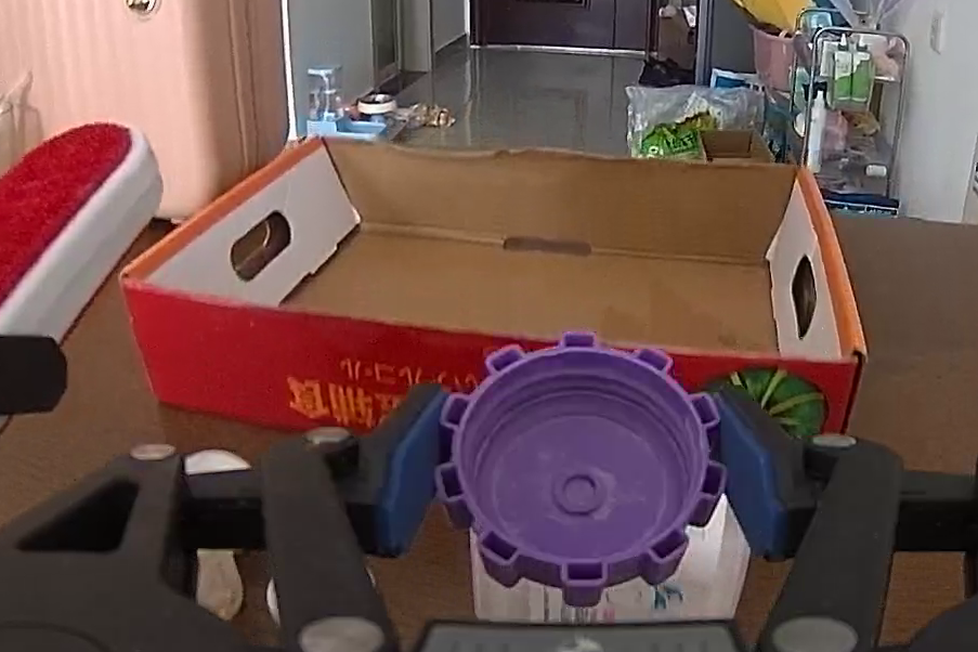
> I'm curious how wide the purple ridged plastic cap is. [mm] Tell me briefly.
I'd say 46 mm.
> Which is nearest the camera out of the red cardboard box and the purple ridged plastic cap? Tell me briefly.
That would be the purple ridged plastic cap.
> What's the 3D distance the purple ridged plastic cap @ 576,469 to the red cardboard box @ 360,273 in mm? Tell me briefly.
About 387 mm apart.
